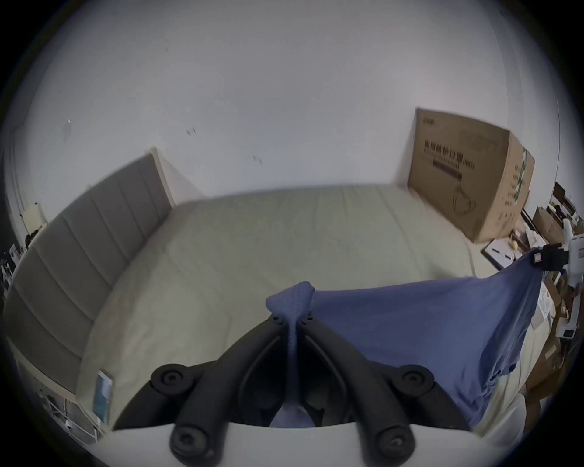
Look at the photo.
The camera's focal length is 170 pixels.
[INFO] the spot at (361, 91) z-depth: 24.6 inches
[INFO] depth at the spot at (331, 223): 24.3 inches
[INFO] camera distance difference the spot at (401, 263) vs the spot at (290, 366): 14.1 inches
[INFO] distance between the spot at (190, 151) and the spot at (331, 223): 32.2 inches
